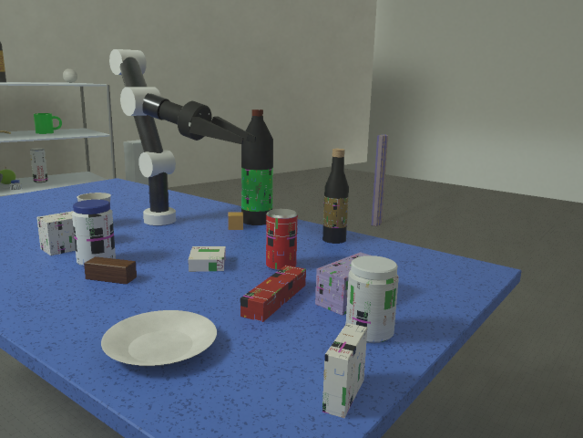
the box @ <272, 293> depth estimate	0.878 m.
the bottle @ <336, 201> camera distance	1.234 m.
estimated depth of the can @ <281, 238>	1.052 m.
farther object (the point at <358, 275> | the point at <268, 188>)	The point at <268, 188>.
